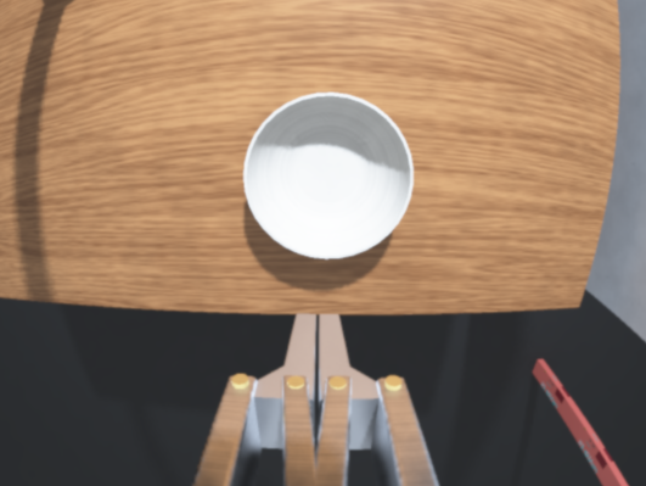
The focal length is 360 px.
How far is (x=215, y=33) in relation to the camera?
1.141ft

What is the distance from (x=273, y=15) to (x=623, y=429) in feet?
9.811

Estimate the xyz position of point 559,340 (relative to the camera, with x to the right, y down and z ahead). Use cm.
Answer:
(106.9, 42.3, 131.7)

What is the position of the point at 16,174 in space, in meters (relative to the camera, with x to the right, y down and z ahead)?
(-0.466, -0.112, 0.394)

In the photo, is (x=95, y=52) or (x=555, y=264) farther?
(x=555, y=264)

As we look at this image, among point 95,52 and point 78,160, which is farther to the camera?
point 78,160

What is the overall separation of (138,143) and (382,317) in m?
1.052

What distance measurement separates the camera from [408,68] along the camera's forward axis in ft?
1.196

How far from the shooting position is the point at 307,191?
41.1 centimetres

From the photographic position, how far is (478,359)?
1337 mm

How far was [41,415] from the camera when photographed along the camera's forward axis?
5.040ft

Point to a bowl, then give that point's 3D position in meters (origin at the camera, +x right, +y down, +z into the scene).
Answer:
(329, 176), at (0.007, -0.077, 0.404)

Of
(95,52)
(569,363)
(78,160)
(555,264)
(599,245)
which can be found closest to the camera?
(95,52)

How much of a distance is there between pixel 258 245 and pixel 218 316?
2.993ft

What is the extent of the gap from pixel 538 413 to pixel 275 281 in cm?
179.1

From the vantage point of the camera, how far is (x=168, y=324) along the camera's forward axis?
127.1 cm

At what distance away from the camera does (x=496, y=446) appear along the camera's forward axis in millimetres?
1565

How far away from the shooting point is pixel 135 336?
1.295 meters
